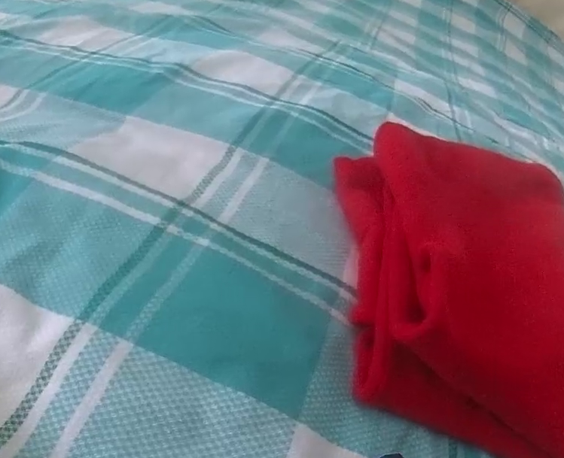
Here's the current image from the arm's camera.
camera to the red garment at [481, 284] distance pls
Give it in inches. 8.6 inches
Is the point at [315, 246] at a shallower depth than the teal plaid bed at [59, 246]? no
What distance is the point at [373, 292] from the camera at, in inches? 9.0 inches
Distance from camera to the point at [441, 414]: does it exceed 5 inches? yes
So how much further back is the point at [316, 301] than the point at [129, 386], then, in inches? 2.7 inches
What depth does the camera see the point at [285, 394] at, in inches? 7.0 inches
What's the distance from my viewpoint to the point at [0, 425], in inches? 5.1 inches
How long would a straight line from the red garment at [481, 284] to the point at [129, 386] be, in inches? 6.8 inches
